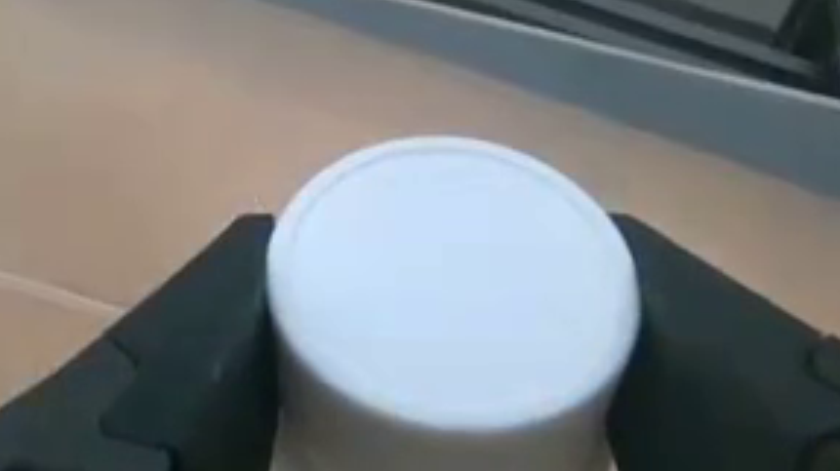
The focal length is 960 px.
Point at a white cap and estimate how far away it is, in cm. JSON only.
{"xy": [455, 302], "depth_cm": 8.6}
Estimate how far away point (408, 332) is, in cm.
8.4
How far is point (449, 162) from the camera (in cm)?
9.8
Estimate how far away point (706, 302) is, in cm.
8.0
